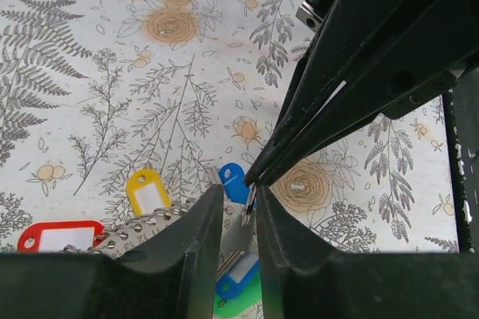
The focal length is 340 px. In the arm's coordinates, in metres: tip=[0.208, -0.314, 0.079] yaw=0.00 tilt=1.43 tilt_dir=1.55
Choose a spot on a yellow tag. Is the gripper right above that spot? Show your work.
Yellow tag: at (146, 191)
Going straight down, the gripper lands at: (228, 234)
Offset right in the image ≈ -0.052 m
Offset up in the image ≈ 0.025 m
Image right, in the arm's axes = (cos(yaw), sin(yaw)) = (cos(0.00), sin(0.00)) = (1.000, 0.000)
Image up, in the arm's axes = (-sin(yaw), cos(yaw)) = (0.000, 1.000)
Move = offset right * image right + offset up * image up = -0.052 * (1.000, 0.000) + 0.025 * (0.000, 1.000) = (-0.052, 0.025) m
New position = tip + move = (0.208, -0.314) + (-0.052, 0.025) = (0.156, -0.289) m
Length of the move = sqrt((-0.052)^2 + 0.025^2) = 0.058 m
Lined up (within 0.02 m)? 0.058 >= 0.02, so no
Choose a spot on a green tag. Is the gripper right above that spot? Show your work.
Green tag: at (229, 308)
Going straight down, the gripper lands at: (228, 234)
Offset right in the image ≈ 0.002 m
Offset up in the image ≈ -0.040 m
Image right, in the arm's axes = (cos(yaw), sin(yaw)) = (cos(0.00), sin(0.00)) = (1.000, 0.000)
Image up, in the arm's axes = (-sin(yaw), cos(yaw)) = (0.000, 1.000)
Move = offset right * image right + offset up * image up = 0.002 * (1.000, 0.000) + (-0.040) * (0.000, 1.000) = (0.002, -0.040) m
New position = tip + move = (0.208, -0.314) + (0.002, -0.040) = (0.210, -0.354) m
Length of the move = sqrt(0.002^2 + (-0.040)^2) = 0.040 m
Lined up (within 0.02 m)? 0.040 >= 0.02, so no
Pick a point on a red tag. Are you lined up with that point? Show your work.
Red tag: at (44, 237)
Going straight down, the gripper lands at: (228, 234)
Offset right in the image ≈ -0.105 m
Offset up in the image ≈ -0.004 m
Image right, in the arm's axes = (cos(yaw), sin(yaw)) = (cos(0.00), sin(0.00)) = (1.000, 0.000)
Image up, in the arm's axes = (-sin(yaw), cos(yaw)) = (0.000, 1.000)
Move = offset right * image right + offset up * image up = -0.105 * (1.000, 0.000) + (-0.004) * (0.000, 1.000) = (-0.105, -0.004) m
New position = tip + move = (0.208, -0.314) + (-0.105, -0.004) = (0.103, -0.318) m
Length of the move = sqrt((-0.105)^2 + (-0.004)^2) = 0.105 m
Lined up (within 0.02 m)? 0.105 >= 0.02, so no
